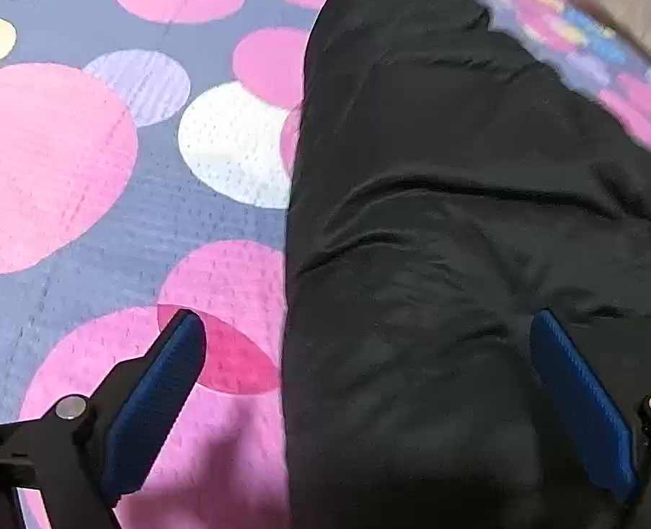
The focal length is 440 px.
Question: whats closer to the camera the black garment near (478, 199) or the spot at (179, 219)
Answer: The black garment near (478, 199).

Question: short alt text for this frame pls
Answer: Black fabric on a dotted sheet, between gripper jaws

Question: Compare the depth of the spot at (128, 518) and the spot at (473, 67). Which is farther?
Answer: The spot at (473, 67) sits farther back.

Question: Could you tell me how far apart the black garment near (478, 199) and the spot at (269, 463) really are?
Answer: Estimated: 12.9 centimeters.

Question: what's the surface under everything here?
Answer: It's a blue-grey cloth with a print of overlapping colored circles.

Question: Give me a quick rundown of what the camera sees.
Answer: A piece of black, slightly wrinkled fabric, maybe a garment, covers most of the right side of the view. It lies on a blue-grey cloth printed with pink, white and lavender circles. Two black gripper fingers with blue pads come in from the lower left and lower right.

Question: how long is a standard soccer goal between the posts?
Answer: 7.32 m (8 yards)

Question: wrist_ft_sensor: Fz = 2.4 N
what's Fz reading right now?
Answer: 2.4 N

Question: Let me know the depth of the spot at (269, 463).
Answer: 16.1 centimeters or so.

